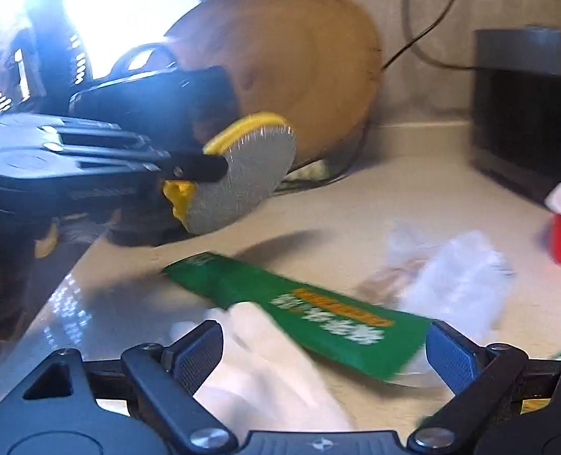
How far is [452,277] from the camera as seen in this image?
0.206 m

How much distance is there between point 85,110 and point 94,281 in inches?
7.20

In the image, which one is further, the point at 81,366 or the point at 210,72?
the point at 210,72

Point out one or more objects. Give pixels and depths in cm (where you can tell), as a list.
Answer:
- white glove [262,374]
- green wrapper [308,303]
- crumpled clear plastic bag [451,277]
- round wooden board [297,52]: 52.5 cm

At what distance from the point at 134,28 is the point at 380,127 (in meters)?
0.547

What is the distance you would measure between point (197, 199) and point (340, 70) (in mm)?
373

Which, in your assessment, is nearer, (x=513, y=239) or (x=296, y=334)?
(x=296, y=334)

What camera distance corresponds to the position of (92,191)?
0.529 feet

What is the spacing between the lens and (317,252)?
1.219 feet

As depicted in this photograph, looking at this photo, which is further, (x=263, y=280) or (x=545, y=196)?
(x=545, y=196)

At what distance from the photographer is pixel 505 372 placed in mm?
71

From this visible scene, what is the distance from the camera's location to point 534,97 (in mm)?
367

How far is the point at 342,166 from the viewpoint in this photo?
22.51 inches

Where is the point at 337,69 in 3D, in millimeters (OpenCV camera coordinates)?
(78, -228, 514)

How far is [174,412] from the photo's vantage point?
0.210 ft

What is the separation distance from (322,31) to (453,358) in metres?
0.531

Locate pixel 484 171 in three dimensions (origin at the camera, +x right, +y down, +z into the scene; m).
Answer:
(0.326, -0.094, 0.547)

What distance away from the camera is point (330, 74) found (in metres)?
0.516
